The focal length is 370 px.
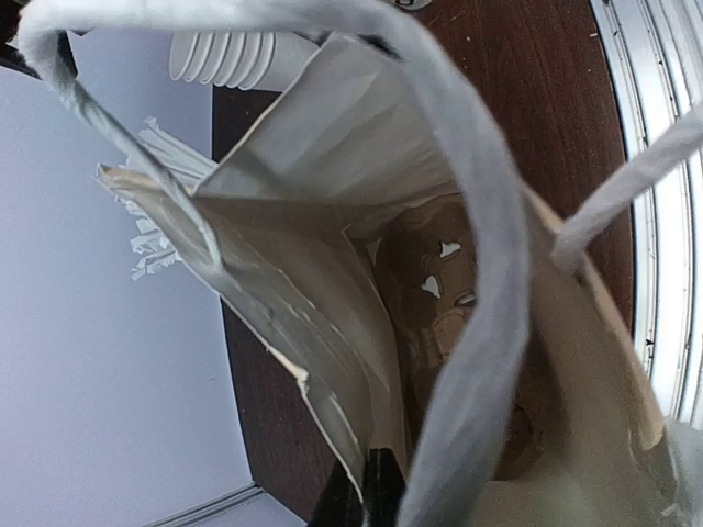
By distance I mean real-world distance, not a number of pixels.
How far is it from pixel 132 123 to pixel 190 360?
50.6 cm

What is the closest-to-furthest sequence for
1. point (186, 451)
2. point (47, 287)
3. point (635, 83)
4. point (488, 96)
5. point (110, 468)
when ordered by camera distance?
point (635, 83), point (488, 96), point (47, 287), point (110, 468), point (186, 451)

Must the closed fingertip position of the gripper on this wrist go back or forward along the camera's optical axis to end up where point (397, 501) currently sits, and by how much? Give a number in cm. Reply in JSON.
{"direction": "back", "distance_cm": 2.7}

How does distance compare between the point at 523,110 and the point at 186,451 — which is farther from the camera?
the point at 186,451

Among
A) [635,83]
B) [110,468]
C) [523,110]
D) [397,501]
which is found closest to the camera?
[397,501]

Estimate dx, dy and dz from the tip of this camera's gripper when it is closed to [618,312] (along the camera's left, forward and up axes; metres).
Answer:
(-0.196, 0.142, 0.024)

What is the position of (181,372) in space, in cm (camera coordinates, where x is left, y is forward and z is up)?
(37.4, 69.1, -20.4)

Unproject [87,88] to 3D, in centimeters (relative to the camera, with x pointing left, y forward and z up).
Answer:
(54.0, 52.6, 36.7)

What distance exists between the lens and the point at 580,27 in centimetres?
21.9

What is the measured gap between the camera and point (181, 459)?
0.68 metres

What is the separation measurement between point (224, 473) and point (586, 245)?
856mm

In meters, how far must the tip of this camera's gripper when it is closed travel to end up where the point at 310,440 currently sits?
0.51

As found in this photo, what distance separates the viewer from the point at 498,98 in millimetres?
284

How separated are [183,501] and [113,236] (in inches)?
23.44

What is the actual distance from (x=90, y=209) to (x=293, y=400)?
1.691 feet

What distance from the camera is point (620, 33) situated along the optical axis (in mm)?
197

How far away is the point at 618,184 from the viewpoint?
0.735 feet

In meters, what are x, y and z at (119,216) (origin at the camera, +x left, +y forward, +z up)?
(0.466, 0.601, 0.111)

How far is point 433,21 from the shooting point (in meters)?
0.32

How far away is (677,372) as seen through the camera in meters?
0.20

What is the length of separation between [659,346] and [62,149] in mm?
885

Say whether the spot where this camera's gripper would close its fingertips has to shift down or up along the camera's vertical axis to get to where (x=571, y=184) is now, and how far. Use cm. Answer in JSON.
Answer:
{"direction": "up", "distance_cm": 12.3}

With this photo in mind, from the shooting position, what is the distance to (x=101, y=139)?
56.3 cm

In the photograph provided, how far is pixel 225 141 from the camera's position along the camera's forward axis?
650mm

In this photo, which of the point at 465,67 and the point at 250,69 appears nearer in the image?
the point at 465,67

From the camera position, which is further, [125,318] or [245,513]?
[245,513]

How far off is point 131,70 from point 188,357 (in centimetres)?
62.0
